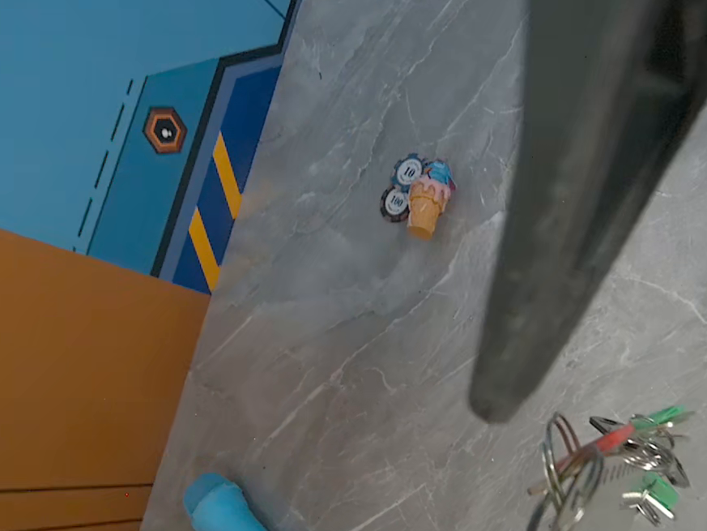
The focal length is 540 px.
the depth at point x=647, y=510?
13.7 in or so.

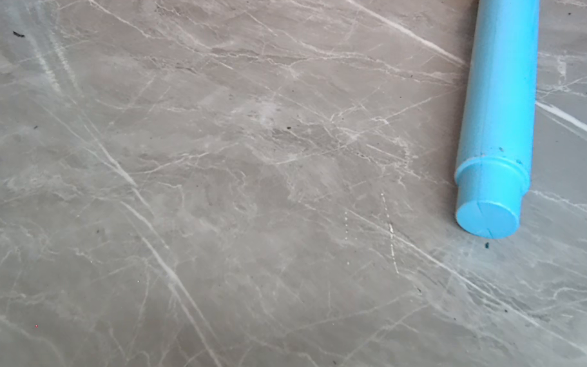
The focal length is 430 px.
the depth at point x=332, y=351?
6.6 in or so.

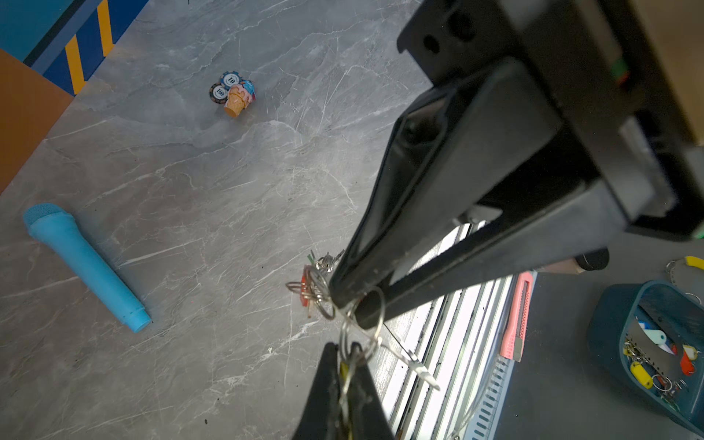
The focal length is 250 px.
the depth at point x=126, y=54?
18.2 in or so.

